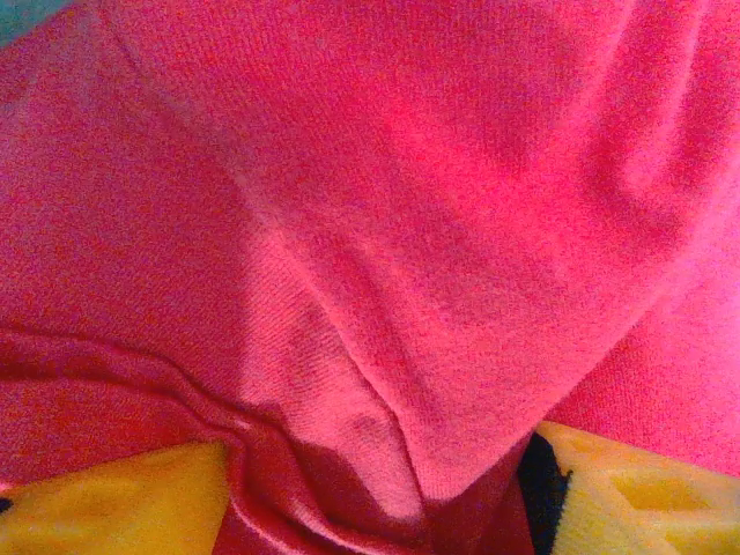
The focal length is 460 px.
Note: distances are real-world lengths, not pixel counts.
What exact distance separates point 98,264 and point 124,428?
0.031 m

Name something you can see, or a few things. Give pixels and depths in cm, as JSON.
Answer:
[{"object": "red t-shirt", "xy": [380, 230], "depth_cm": 7.7}]

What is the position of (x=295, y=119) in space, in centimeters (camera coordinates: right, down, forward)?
(-1.1, -2.6, 7.5)

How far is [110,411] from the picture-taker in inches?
3.27

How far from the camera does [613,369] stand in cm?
9.4

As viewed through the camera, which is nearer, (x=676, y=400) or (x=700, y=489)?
(x=700, y=489)

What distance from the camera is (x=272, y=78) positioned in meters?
0.074

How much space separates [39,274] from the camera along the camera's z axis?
80 mm

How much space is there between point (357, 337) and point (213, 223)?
0.108 feet

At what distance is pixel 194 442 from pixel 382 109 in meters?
0.070

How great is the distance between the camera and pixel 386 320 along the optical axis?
0.080 meters

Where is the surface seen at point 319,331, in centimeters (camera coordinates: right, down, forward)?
(-0.8, 0.9, 8.2)

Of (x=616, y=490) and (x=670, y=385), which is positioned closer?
(x=616, y=490)

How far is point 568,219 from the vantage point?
8.2 centimetres

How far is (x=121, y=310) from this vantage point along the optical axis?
0.273 ft

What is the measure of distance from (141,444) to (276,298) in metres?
0.037

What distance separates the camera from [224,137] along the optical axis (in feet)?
0.247
